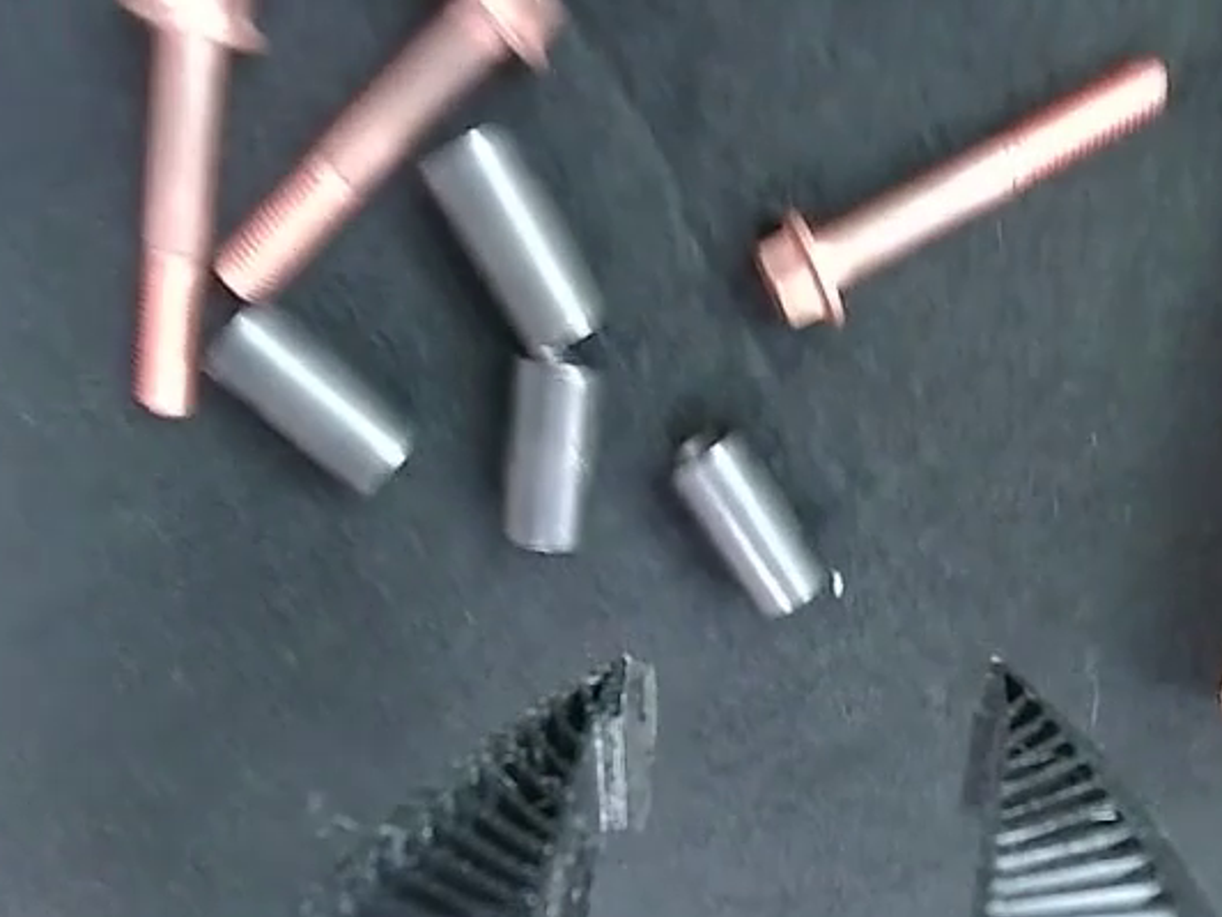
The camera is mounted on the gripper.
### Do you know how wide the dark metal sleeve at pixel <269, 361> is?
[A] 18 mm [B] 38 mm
A

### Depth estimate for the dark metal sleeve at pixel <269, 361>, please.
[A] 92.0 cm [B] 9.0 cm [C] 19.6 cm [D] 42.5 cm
C

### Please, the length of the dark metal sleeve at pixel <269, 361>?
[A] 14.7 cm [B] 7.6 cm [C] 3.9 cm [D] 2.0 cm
C

